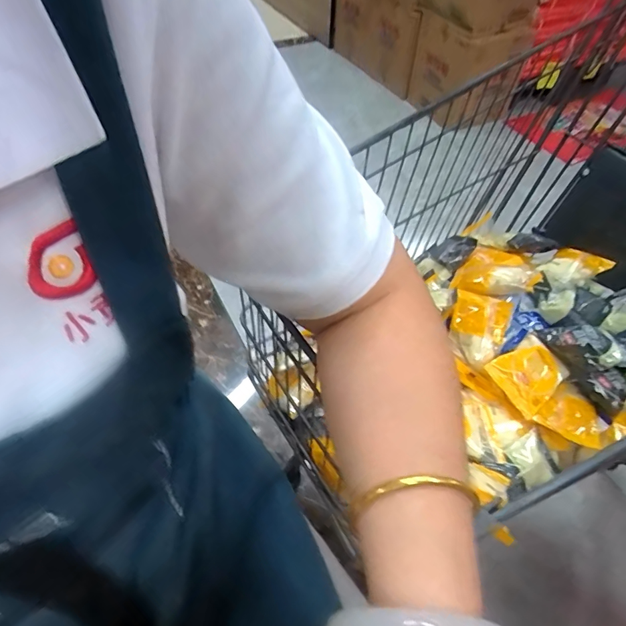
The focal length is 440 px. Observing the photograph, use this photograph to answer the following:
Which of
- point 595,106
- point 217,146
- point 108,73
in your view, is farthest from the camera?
point 595,106

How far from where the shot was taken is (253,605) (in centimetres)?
36.0

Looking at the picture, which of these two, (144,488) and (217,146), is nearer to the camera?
(217,146)

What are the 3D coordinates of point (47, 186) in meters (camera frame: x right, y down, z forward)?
(-0.101, -0.048, 0.166)

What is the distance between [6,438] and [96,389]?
3.9 cm

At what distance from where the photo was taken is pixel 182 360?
0.267m

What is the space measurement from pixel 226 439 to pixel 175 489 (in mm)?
63

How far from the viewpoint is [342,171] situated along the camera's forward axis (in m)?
0.223

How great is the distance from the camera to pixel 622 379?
53.7 cm

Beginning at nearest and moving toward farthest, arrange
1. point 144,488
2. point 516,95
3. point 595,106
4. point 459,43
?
point 144,488 < point 459,43 < point 595,106 < point 516,95

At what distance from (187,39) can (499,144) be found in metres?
2.274

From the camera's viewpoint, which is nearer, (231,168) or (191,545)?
(231,168)

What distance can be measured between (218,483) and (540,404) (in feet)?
1.242

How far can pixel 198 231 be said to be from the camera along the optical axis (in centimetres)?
22.1

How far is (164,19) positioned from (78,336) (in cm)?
13.2

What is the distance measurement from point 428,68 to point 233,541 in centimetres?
165.6

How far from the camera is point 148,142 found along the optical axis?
0.171 m

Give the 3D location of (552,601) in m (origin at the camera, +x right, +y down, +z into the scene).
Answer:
(0.484, 0.584, 0.887)

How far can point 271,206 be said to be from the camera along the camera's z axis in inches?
8.25

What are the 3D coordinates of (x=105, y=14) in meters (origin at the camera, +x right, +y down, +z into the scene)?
(-0.069, -0.100, 0.146)

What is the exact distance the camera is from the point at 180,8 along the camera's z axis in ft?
0.514

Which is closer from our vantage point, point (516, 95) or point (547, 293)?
point (547, 293)

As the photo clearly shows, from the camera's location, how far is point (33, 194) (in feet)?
0.537
